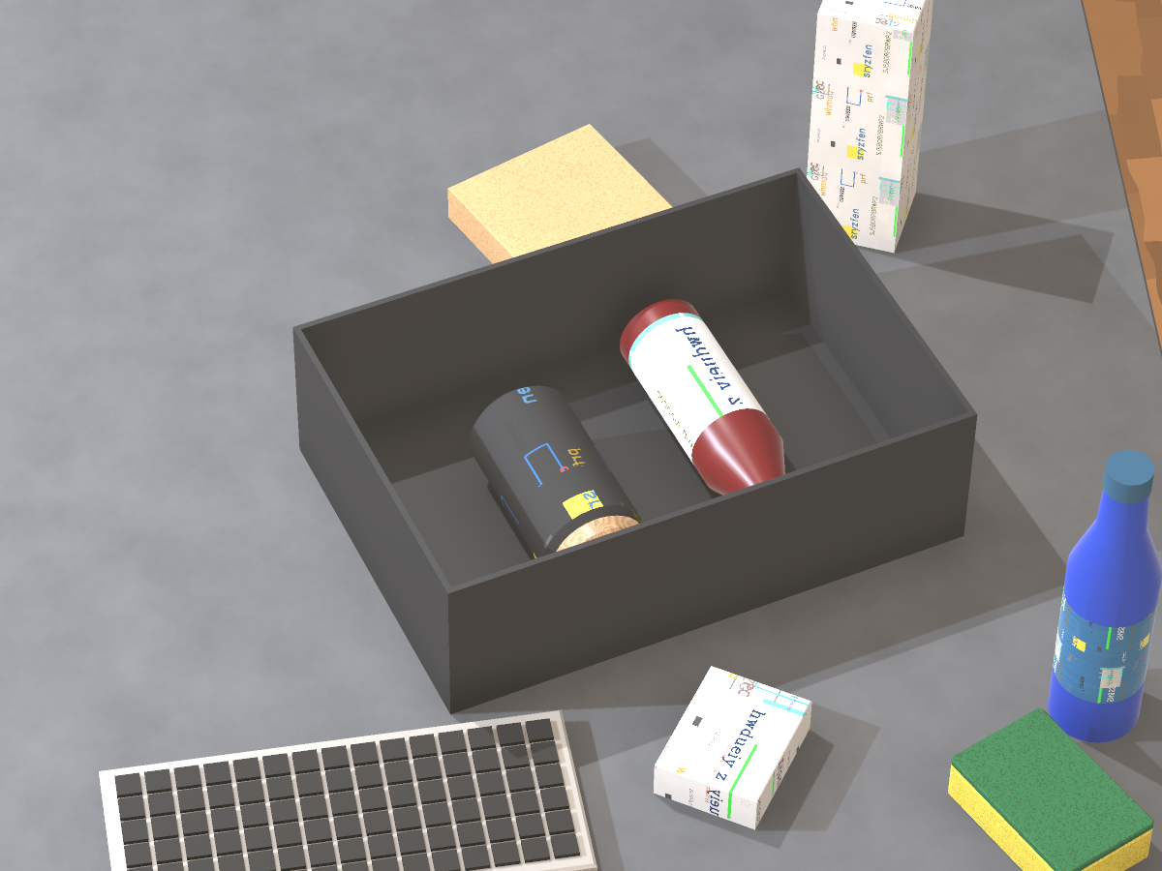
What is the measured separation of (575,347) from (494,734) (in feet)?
1.151

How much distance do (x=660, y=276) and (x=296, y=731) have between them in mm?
438

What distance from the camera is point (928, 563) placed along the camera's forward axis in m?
2.871

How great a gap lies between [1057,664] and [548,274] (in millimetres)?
454

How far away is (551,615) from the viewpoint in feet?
9.024

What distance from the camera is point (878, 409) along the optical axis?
295.1 cm

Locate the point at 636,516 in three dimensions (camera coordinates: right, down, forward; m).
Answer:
(0.037, 0.054, 2.821)

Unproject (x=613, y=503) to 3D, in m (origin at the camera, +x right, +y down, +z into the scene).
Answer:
(0.021, 0.045, 2.806)

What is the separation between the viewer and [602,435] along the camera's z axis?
294.5cm

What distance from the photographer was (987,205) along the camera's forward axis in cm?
311.1

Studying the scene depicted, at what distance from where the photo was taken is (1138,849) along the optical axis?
268.5 centimetres

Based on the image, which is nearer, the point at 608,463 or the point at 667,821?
the point at 667,821

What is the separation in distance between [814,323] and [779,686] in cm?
33.0

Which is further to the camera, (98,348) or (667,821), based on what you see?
(98,348)

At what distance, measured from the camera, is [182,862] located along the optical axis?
2.670 m

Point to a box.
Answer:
[869,113]

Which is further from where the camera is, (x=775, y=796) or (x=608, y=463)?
(x=608, y=463)

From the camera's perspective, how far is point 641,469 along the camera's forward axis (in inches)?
115.09
